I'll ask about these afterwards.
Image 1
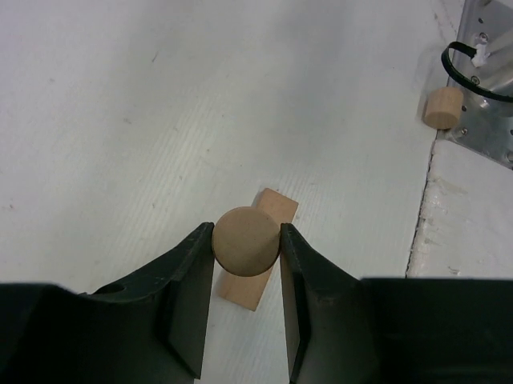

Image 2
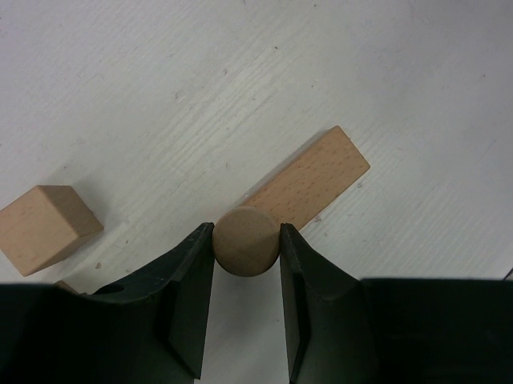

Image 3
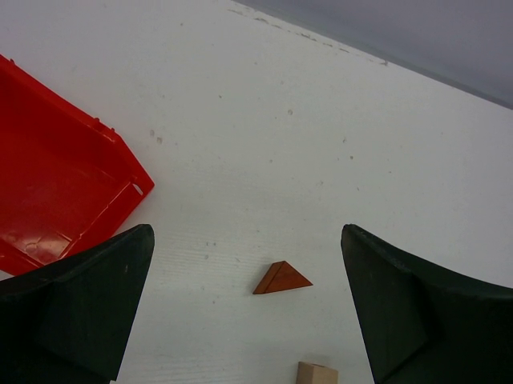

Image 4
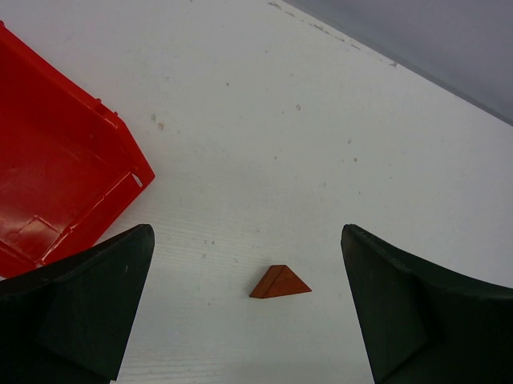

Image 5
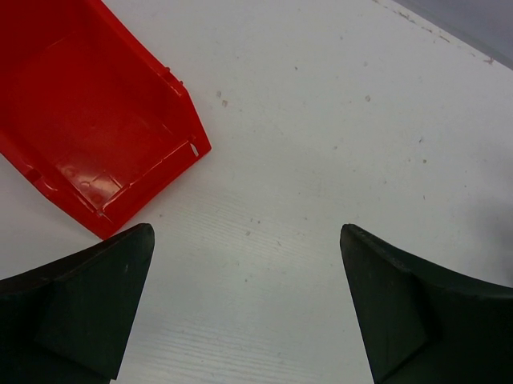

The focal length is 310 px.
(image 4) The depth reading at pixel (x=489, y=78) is 0.624 m.
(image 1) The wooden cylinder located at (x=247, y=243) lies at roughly 0.142 m from the camera.
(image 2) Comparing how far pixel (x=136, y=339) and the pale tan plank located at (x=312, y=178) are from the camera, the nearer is pixel (x=136, y=339).
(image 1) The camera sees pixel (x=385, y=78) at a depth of 0.322 m.
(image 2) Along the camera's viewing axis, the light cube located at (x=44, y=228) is 0.138 m out.
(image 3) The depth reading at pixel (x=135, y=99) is 0.350 m.
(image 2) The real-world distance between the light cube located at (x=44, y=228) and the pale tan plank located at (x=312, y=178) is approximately 0.129 m.
